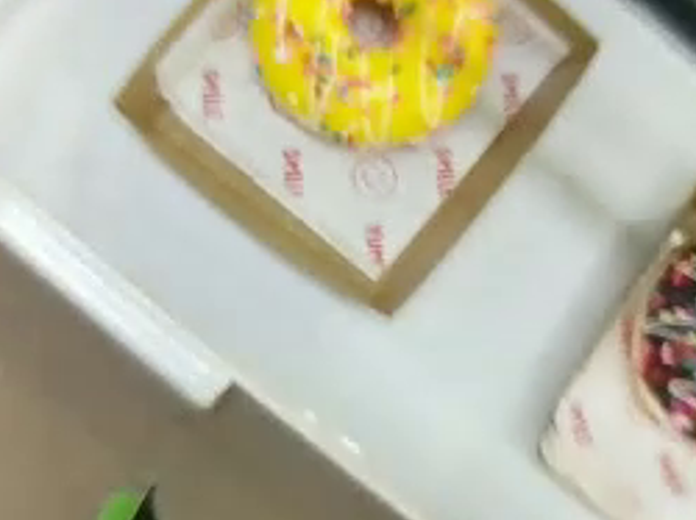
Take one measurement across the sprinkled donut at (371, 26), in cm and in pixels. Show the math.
Physical size ~ 9.2 cm
Edge pixels: (251, 29), (494, 29)
Size in the image = 494 - 251 = 243 px
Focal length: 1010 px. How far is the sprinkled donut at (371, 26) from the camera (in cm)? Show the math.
Distance = focal length * physical size / size in the image = 1010 * 9.2 / 243 = 38.2 cm
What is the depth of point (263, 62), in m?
0.368
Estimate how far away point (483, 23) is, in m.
0.379
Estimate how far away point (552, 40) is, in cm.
40.0
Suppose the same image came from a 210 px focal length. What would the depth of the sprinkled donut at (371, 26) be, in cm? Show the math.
Distance = focal length * physical size / size in the image = 210 * 9.2 / 243 = 8.0 cm
